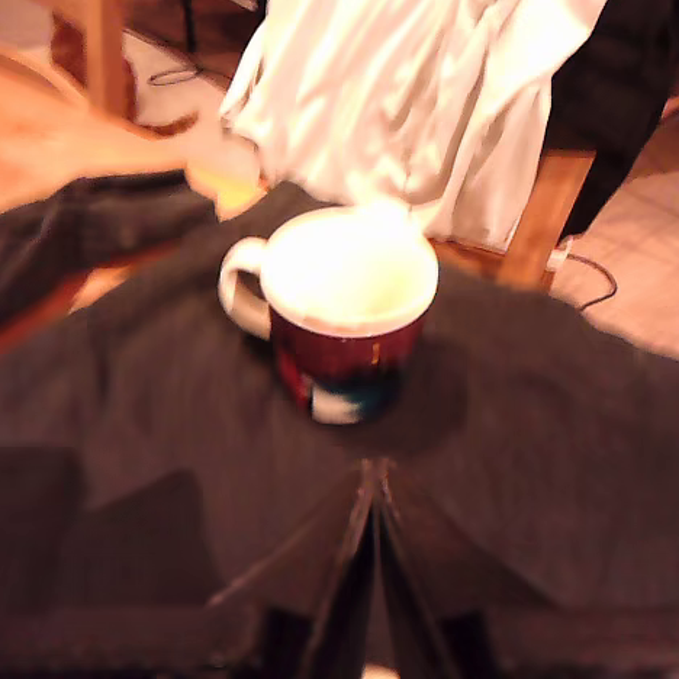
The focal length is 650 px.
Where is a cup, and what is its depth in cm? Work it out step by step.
Position in the image: (347, 273)
Endpoints: (285, 223), (401, 370)
Apparent span = √((401 − 285)² + (370 − 223)²) = 187 px
Real span ≈ 9.1 cm
Depth = focal length × real span ÷ apparent span = 650 × 9.1 ÷ 187 = 31.6 cm
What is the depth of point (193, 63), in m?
2.229
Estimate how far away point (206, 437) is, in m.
0.324
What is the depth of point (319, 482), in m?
0.310
